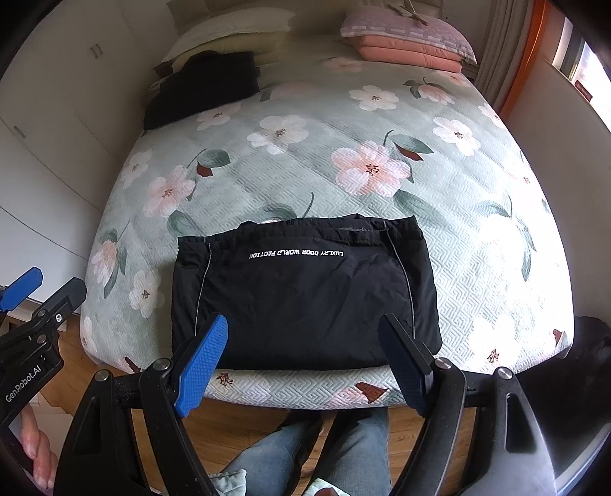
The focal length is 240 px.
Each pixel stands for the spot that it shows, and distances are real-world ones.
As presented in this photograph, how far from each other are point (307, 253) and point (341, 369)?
8.45 inches

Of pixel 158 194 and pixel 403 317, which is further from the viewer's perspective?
pixel 158 194

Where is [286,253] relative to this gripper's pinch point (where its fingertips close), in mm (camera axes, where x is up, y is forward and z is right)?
(37, 281, -34)

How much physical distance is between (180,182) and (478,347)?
941mm

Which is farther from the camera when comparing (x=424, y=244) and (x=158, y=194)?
(x=158, y=194)

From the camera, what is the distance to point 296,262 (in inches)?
15.81

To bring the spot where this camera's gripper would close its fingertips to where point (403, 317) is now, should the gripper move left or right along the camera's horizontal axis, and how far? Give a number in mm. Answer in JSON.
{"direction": "right", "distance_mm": 169}

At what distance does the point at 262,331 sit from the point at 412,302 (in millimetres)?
264

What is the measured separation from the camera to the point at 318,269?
40.0 centimetres

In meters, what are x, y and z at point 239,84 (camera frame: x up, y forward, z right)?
(0.701, 0.762, -0.271)

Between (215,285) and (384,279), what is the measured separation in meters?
0.310

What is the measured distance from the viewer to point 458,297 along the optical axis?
0.441 metres

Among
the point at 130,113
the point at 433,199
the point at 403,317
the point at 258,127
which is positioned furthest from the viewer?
the point at 130,113

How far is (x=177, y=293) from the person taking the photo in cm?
42.9

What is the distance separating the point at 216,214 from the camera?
1.913ft

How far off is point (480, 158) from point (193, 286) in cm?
91.6

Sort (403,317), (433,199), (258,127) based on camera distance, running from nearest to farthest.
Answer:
(403,317) → (433,199) → (258,127)

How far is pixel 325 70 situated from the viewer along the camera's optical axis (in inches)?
32.89

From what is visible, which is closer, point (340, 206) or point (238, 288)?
point (238, 288)

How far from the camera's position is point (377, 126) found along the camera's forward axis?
0.653 metres

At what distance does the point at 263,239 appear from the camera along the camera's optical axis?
0.431 meters

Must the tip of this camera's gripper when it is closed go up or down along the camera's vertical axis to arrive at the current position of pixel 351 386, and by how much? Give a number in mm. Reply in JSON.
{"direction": "down", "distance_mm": 229}

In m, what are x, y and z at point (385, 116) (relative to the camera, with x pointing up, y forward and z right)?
(0.470, 0.671, 0.275)

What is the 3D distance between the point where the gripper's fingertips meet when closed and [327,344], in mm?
256

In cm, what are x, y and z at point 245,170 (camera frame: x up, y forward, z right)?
(23.9, 63.0, -17.1)

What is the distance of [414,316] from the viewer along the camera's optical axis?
371 mm

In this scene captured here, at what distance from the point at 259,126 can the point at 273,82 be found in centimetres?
34.5
